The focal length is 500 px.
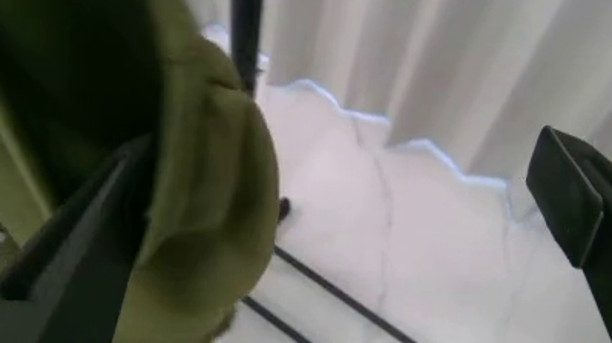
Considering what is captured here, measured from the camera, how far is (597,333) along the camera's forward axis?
1.202 metres

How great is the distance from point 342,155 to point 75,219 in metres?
1.298

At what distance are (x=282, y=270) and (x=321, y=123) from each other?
484 millimetres

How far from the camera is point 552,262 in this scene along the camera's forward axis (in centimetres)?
130.0

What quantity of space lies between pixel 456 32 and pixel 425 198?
0.458 meters

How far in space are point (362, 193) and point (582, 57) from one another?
619 millimetres

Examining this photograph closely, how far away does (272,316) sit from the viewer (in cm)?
113.0

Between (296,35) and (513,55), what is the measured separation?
595mm

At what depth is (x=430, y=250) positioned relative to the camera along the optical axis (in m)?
1.284

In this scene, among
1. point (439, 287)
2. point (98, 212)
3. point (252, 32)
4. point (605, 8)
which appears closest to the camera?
point (98, 212)

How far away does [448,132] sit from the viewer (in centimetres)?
138.8

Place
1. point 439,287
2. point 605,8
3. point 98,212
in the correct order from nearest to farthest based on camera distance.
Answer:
point 98,212
point 605,8
point 439,287

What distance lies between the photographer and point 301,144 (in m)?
1.415

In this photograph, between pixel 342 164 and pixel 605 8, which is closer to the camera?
pixel 605 8

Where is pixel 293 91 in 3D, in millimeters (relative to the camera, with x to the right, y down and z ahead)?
(-39, -251, 1533)

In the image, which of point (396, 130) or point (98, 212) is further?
point (396, 130)

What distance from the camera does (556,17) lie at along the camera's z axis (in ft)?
3.252

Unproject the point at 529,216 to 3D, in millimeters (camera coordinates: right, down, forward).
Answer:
(608, 123, 1337)

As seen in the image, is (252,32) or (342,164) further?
(342,164)

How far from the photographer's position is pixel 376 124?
149.6cm

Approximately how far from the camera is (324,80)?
151.1cm

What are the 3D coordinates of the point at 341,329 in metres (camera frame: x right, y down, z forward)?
(0.080, 0.365, 1.142)

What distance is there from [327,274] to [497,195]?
1.849 ft
